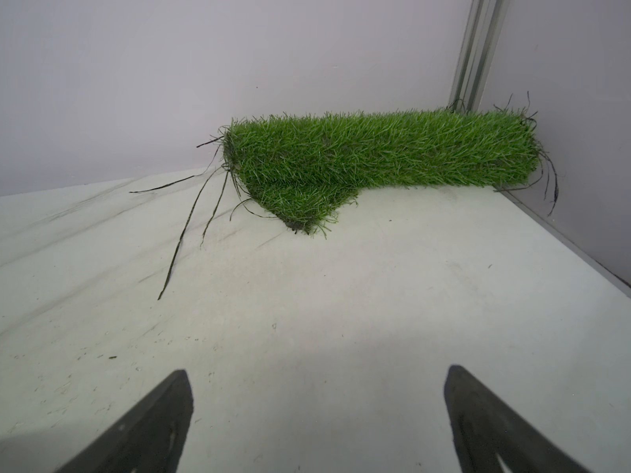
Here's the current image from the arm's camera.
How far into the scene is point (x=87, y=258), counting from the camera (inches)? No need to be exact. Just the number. 10
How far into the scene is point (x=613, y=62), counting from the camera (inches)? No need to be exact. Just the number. 9
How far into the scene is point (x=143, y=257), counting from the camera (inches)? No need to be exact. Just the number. 10
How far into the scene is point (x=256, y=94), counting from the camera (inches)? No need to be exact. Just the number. 14
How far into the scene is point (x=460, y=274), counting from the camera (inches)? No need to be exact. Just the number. 9
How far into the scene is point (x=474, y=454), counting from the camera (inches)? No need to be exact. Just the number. 3
